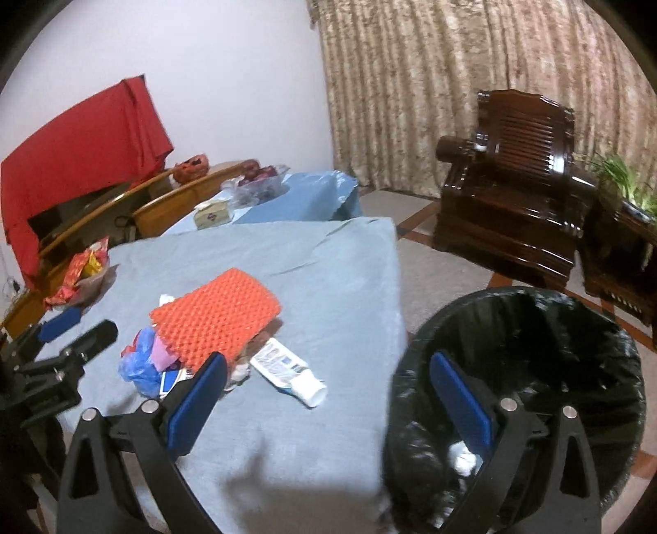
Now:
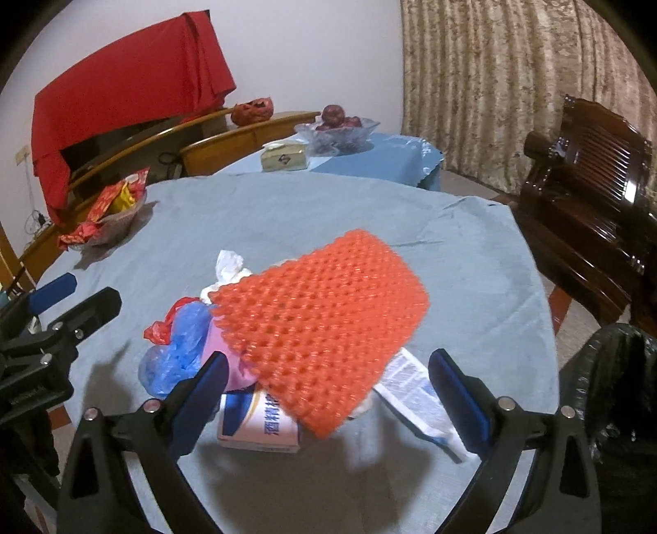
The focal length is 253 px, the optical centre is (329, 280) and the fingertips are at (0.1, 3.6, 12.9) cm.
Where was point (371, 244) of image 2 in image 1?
[237, 276]
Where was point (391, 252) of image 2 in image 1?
[252, 278]
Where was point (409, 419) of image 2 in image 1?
[270, 379]
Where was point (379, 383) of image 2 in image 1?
[254, 360]
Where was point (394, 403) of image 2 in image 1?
[263, 371]
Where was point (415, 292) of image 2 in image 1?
[265, 300]
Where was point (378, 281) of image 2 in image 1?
[237, 297]
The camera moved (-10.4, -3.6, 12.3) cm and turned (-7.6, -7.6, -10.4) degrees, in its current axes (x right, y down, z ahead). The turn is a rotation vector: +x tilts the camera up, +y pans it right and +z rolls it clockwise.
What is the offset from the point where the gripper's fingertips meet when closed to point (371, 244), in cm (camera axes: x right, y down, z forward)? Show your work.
In image 1: (237, 276)
Lens distortion: too large to triangulate
Depth ≈ 19.6 cm
Right of the camera = (x - centre x) * depth / focal length = (371 - 329) * 19.6 / 253 = 3.3 cm
Down from the camera = (y - centre y) * depth / focal length = (244 - 280) * 19.6 / 253 = -2.8 cm
Offset = (right, down, depth) - fingertips = (3.3, -2.8, 19.6) - (0.1, 3.6, 12.9) = (3.2, -6.4, 6.7) cm
Would closing now pinch that exact spot? no
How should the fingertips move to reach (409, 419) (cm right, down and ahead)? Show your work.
In image 1: (270, 379)
Lens distortion: too large to triangulate
Depth ≈ 15.5 cm
Right of the camera ≈ 5.8 cm
Down from the camera ≈ 10.0 cm
Offset = (right, down, depth) - fingertips = (5.8, 10.0, 15.5) - (0.1, 3.6, 12.9) = (5.7, 6.4, 2.6) cm
Would closing now pinch that exact spot? no
